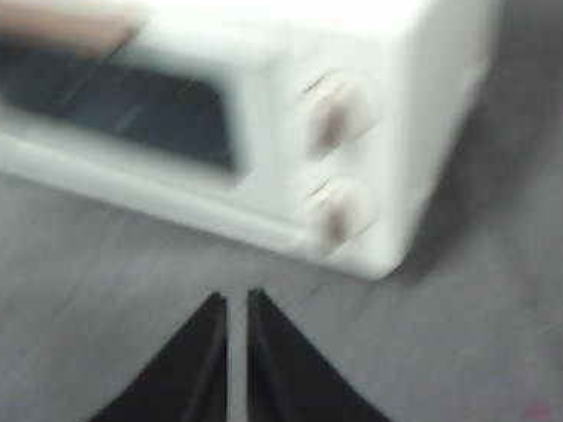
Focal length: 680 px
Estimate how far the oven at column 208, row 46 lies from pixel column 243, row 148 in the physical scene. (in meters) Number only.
0.074
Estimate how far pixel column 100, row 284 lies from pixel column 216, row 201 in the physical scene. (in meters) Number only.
0.100
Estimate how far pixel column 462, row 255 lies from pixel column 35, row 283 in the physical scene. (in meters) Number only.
0.294
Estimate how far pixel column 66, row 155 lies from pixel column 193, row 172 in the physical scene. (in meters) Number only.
0.120
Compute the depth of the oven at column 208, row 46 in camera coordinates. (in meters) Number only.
0.358
